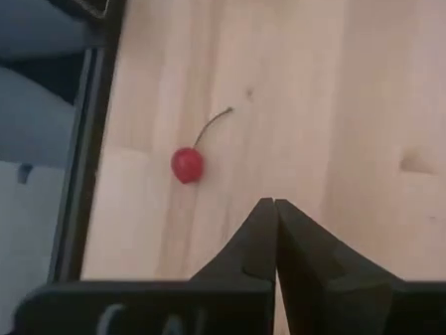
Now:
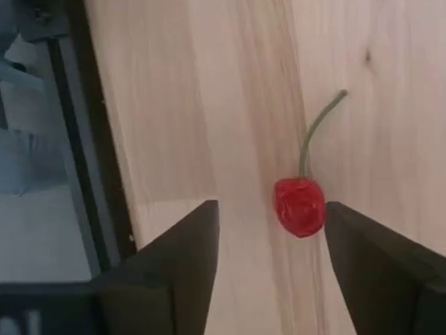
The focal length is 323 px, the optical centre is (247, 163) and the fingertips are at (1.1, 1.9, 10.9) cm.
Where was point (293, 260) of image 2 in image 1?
[180, 204]
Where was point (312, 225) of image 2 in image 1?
[190, 176]
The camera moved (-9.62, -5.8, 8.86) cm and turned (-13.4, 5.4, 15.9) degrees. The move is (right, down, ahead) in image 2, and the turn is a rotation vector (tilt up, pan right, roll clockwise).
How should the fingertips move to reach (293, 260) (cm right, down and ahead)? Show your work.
Match in image 1: (180, 204)
Lens distortion: small
Corrected for the turn = (180, 204) rotated by (13.4, -5.4, -15.9) degrees = (152, 150)
Parallax in x = 152 - 293 = -141 px
Pixels from centre = 152 - 247 = -95 px
Depth = (focal length · move right - pixels from centre · move ahead) / parallax = (323 · (-9.62) - (-95) · 8.86) / (-141) = (-3107.26 - (-841.7)) / (-141) = -2265.56 / (-141) = 16.1 cm
Right of the camera = (x - centre x) · depth / focal length = (293 - 247) · 16.1 / 323 = 2.3 cm
Down from the camera = (y - centre y) · depth / focal length = (260 - 163) · 16.1 / 323 = 4.8 cm
From the fingertips = (right, down, depth) - fingertips = (2.3, 4.8, 16.1) - (1.1, 1.9, 10.9) = (1.2, 2.9, 5.2) cm
Would closing now pinch that exact spot? no
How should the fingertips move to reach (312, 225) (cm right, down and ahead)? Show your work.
Match in image 1: (190, 176)
Lens distortion: small
Corrected for the turn = (190, 176) rotated by (13.4, -5.4, -15.9) degrees = (153, 120)
Parallax in x = 153 - 312 = -159 px
Pixels from centre = 153 - 247 = -94 px
Depth = (focal length · move right - pixels from centre · move ahead) / parallax = (323 · (-9.62) - (-94) · 8.86) / (-159) = (-3107.26 - (-832.84)) / (-159) = -2274.42 / (-159) = 14.3 cm
Right of the camera = (x - centre x) · depth / focal length = (312 - 247) · 14.3 / 323 = 2.9 cm
Down from the camera = (y - centre y) · depth / focal length = (225 - 163) · 14.3 / 323 = 2.7 cm
From the fingertips = (right, down, depth) - fingertips = (2.9, 2.7, 14.3) - (1.1, 1.9, 10.9) = (1.8, 0.8, 3.4) cm
Would closing now pinch that exact spot? no
